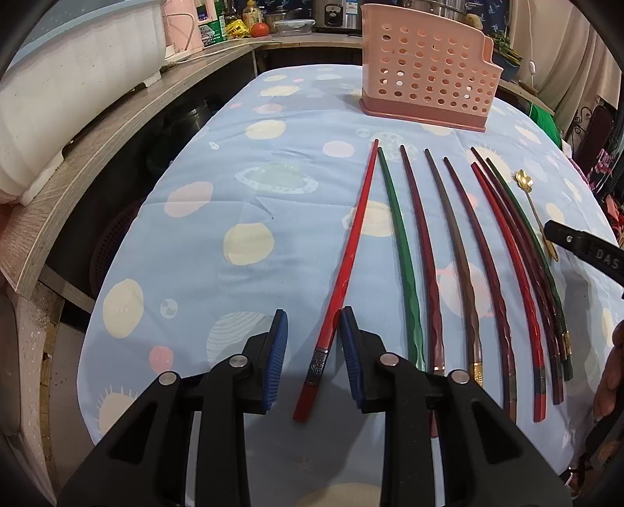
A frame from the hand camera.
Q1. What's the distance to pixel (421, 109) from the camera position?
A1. 23.3 cm.

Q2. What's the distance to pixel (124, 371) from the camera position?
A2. 10.6 cm.

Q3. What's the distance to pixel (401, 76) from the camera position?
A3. 20.2 cm.

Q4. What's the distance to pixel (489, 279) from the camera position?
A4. 13.1 cm.

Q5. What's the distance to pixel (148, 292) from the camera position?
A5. 13.8 cm.

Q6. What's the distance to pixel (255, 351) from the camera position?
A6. 8.2 cm.

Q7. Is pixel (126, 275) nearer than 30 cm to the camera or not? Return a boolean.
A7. True

